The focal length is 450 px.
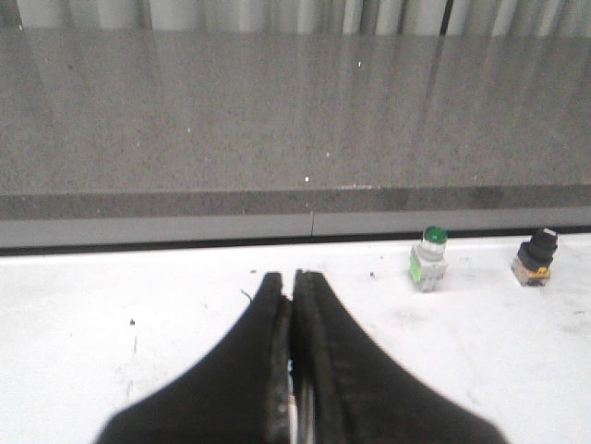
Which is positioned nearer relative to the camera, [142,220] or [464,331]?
[464,331]

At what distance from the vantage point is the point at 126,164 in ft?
1.826

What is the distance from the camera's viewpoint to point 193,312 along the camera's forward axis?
1.637 ft

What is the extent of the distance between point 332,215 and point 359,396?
51.5 cm

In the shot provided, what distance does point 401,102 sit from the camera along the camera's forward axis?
2.453ft

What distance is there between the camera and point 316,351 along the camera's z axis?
0.084 meters

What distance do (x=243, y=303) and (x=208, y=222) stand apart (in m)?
0.114

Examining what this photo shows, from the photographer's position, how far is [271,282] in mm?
114

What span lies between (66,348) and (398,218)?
40.8 cm

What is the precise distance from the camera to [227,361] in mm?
77

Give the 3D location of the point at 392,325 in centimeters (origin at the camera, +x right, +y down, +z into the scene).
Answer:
(10.6, 13.5, 49.7)

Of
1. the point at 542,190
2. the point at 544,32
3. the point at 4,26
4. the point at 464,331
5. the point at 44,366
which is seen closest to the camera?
the point at 44,366

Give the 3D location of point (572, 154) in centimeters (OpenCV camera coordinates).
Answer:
(37.7, -6.5, 62.5)

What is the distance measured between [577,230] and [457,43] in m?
0.553

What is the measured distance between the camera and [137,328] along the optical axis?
1.572ft

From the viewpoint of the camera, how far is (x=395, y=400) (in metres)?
0.065

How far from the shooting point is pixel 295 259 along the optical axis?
57.2 centimetres

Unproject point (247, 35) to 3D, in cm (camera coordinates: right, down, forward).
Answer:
(-10.9, -36.6, 100.6)

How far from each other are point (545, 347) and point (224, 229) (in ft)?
1.259

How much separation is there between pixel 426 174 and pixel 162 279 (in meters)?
0.346

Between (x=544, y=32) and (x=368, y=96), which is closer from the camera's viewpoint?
(x=368, y=96)

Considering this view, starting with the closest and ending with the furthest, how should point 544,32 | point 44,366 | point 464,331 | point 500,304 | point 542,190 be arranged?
point 44,366
point 464,331
point 500,304
point 542,190
point 544,32

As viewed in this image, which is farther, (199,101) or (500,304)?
(199,101)
